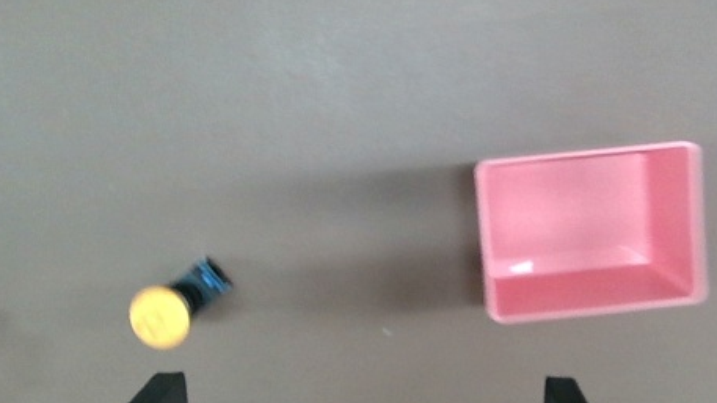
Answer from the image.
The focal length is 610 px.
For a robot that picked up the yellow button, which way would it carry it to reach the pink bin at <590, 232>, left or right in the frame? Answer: Right
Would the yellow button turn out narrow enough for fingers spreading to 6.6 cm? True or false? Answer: True
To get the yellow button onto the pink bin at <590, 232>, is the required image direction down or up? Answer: Up
